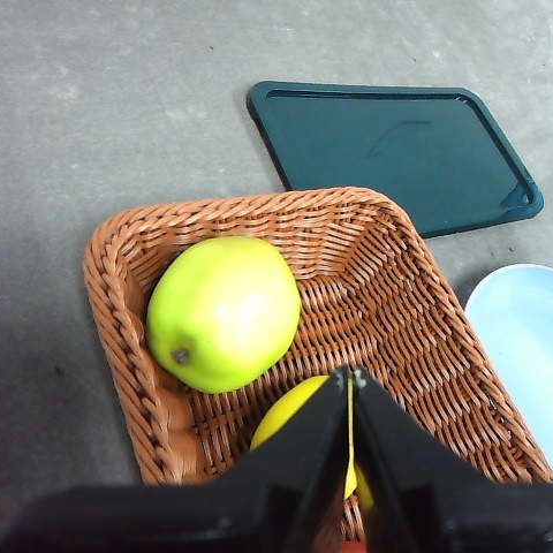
jaw alignment to the tray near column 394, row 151	Right by 39 mm, then up by 13 mm
the basket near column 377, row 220 along-axis offset from the fingertips	223 mm
the basket left-right offset relative to the gripper	Right by 17 mm
end effector tip to the plate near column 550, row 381 distance	326 mm
depth of the tray	472 mm
